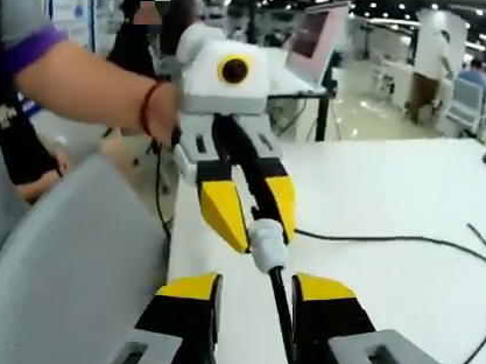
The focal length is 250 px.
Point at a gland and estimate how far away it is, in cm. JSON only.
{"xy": [266, 247], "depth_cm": 12.9}
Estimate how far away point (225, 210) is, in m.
0.15
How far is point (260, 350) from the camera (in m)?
0.21
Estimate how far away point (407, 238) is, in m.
0.34
